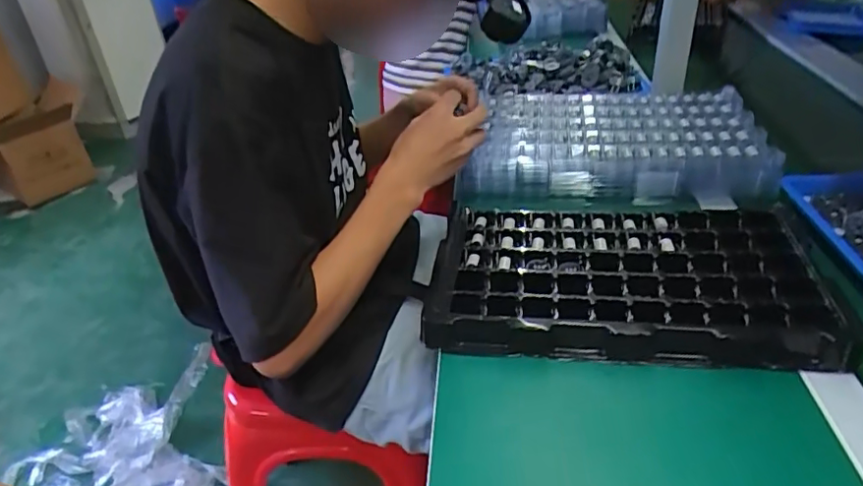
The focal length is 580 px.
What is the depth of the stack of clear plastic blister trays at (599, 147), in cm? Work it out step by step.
Edge pixels: (462, 168), (784, 157)
Real span ≈ 43.6 cm
Apparent span = √((784 − 462)² + (168 − 157)²) = 322 px
Distance = focal length × real span ÷ apparent span = 580 × 43.6 ÷ 322 = 78.5 cm
